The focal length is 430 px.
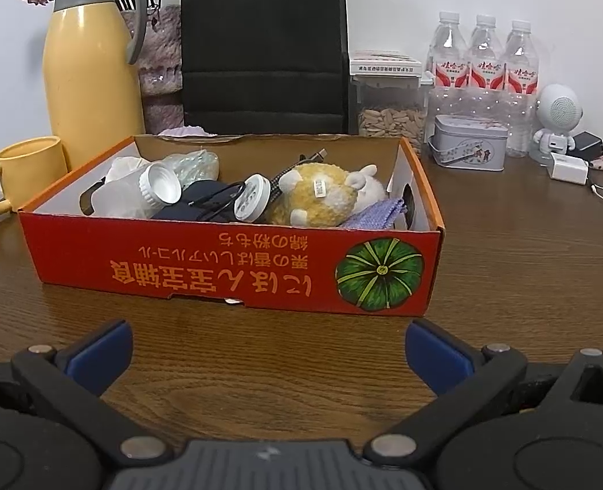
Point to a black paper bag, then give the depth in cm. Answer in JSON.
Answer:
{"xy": [263, 36], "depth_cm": 56.9}

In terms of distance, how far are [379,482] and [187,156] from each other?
446 mm

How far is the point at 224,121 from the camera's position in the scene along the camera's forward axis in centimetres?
64.1

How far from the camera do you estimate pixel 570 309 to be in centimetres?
29.9

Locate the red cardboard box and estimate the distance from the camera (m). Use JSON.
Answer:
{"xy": [226, 268], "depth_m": 0.294}

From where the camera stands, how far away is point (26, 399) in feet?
0.24

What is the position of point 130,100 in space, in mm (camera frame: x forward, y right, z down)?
(535, -235, -199)

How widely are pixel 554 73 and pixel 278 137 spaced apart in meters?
0.51

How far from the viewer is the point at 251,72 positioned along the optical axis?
0.60 m

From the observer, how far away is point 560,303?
1.006 ft

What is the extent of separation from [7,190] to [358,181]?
17.11 inches

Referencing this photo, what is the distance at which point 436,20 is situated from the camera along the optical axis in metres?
0.61

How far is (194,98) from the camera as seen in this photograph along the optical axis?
63.5cm

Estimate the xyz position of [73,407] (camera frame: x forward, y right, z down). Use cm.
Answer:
(6.4, -3.9, 2.9)

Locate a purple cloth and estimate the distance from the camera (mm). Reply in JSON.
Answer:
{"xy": [378, 214], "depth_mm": 323}

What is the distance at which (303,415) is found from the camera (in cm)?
22.8

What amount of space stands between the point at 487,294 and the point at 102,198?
344 millimetres

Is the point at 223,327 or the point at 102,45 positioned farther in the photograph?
the point at 102,45

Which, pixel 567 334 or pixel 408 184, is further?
pixel 408 184

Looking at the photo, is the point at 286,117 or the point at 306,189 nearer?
the point at 306,189

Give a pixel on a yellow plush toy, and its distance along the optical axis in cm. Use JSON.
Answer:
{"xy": [321, 193], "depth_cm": 31.5}
